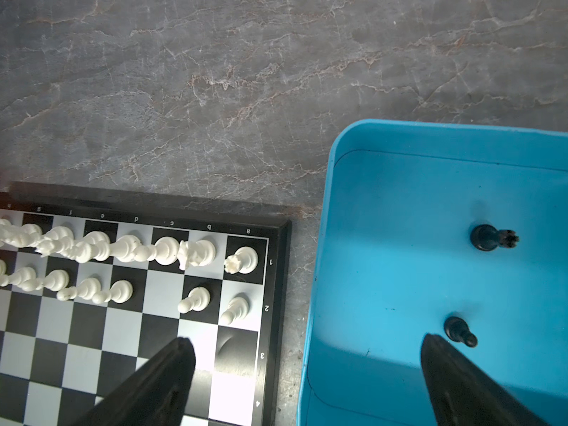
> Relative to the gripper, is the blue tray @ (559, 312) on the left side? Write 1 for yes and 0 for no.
0
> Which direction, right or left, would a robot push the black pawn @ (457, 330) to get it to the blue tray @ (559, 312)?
right
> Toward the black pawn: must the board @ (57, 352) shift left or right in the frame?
right
